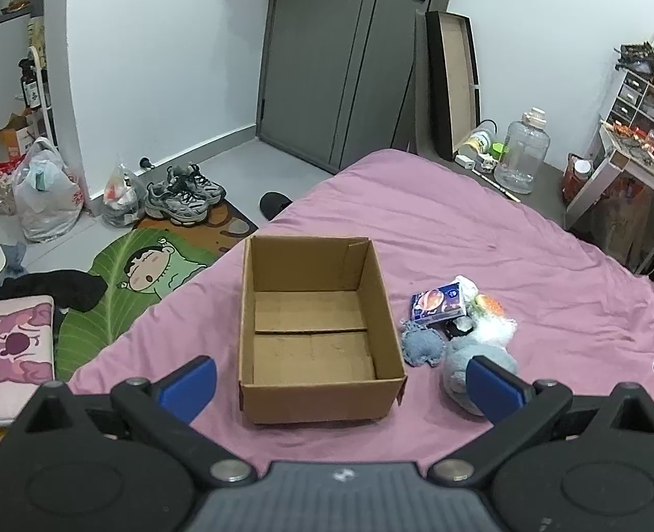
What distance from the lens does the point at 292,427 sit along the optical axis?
0.383 metres

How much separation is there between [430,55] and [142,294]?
103.3 centimetres

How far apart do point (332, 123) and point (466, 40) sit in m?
0.695

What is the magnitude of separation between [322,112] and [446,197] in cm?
99.9

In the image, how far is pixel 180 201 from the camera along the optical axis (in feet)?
4.044

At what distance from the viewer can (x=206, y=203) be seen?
50.29 inches

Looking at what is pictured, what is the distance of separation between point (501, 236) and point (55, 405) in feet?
2.424

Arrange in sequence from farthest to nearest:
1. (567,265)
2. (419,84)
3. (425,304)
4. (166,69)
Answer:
(166,69) > (419,84) > (567,265) > (425,304)

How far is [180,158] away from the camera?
1475mm

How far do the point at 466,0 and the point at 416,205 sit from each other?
869 mm

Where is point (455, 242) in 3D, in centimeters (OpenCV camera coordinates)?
(22.6, -4.2, 64.9)

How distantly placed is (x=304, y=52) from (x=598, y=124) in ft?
3.882

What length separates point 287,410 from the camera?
35.1 cm

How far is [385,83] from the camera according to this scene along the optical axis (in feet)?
4.352

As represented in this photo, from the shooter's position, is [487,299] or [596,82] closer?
[487,299]

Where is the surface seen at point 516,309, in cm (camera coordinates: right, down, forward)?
(29.6, 6.7, 54.4)

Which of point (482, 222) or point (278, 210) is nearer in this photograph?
point (482, 222)

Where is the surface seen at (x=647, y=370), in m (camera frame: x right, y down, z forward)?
(0.561, 0.184, 0.477)

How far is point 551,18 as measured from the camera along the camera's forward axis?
2.806 feet

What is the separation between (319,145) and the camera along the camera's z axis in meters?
1.659

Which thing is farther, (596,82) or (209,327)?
(596,82)

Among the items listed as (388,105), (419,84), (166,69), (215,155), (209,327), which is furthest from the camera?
(215,155)

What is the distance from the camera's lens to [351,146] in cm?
156.5
